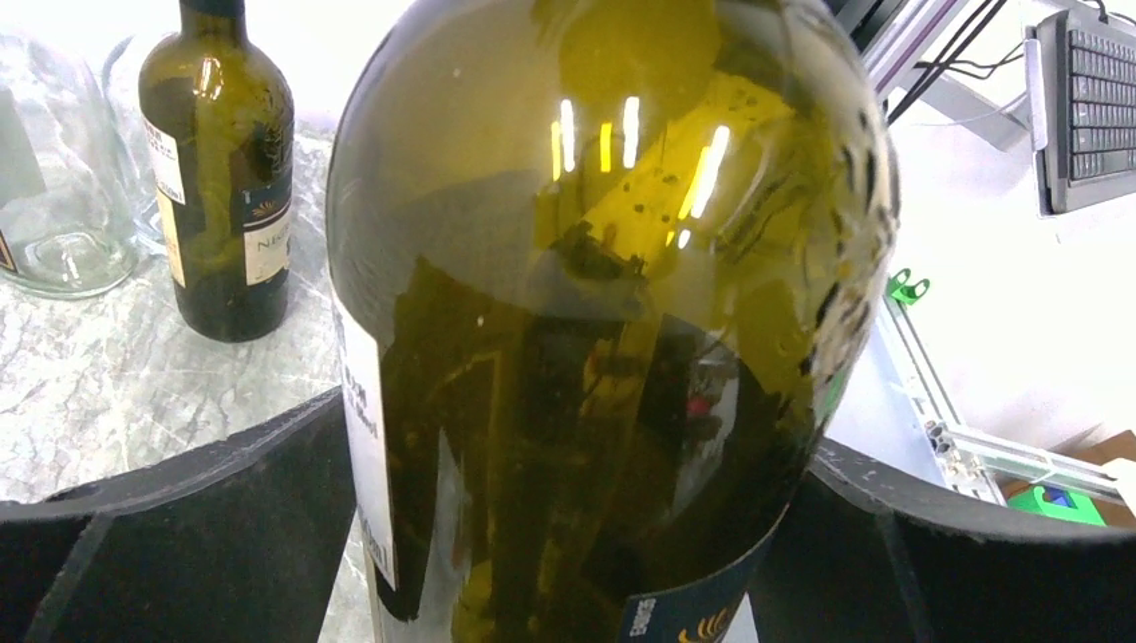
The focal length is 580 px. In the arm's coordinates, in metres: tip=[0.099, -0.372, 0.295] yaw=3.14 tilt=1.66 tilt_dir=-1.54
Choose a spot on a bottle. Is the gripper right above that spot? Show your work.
Bottle: pixel (215, 94)
Going straight down, the gripper lands: below the picture
Offset right in the picture ≈ -0.163 m
Offset up in the picture ≈ 0.197 m
Picture right, in the arm's axes = (cos(yaw), sin(yaw)) = (cos(3.14), sin(3.14)) = (-1.000, 0.002)
Picture up, in the arm's axes = (-sin(yaw), cos(yaw)) = (-0.002, -1.000)
Move = offset right × picture right + offset up × picture up = -0.163 × (-1.000, 0.002) + 0.197 × (-0.002, -1.000) = (0.163, -0.197) m
Target = tip + move = (0.099, -0.372) + (0.163, -0.197) = (0.262, -0.569) m
Distance to move = √(0.163² + (-0.197)²) = 0.256 m
Lined up (within 0.02 m)? 0.256 ≥ 0.02, so no
